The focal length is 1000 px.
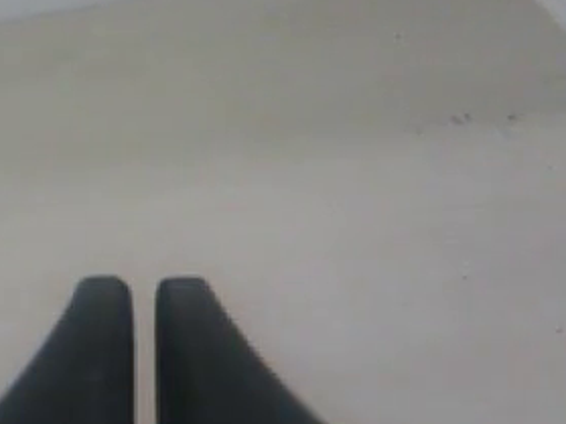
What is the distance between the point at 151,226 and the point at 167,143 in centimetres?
6.2

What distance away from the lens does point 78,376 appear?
0.091 meters

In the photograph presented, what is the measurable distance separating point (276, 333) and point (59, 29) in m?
0.301

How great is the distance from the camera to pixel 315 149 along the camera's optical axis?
0.445 meters

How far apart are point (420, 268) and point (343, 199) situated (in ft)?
0.167

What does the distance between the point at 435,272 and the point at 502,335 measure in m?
0.036

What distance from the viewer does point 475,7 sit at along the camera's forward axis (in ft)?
1.745

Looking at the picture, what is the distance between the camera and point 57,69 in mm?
537

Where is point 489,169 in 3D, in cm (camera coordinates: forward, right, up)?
(42.1, 8.3, 1.8)

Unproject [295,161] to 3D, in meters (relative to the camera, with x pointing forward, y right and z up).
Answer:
(0.440, 0.005, 0.022)

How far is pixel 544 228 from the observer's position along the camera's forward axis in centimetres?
39.0

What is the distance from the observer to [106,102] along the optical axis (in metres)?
0.500

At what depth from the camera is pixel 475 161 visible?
1.400 feet

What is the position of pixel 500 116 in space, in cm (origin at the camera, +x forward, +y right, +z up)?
(45.1, 9.3, 4.2)

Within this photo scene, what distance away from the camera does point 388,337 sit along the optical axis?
351 millimetres

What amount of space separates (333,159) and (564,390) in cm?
14.7

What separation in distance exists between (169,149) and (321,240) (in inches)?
3.94

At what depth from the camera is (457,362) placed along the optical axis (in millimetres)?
341
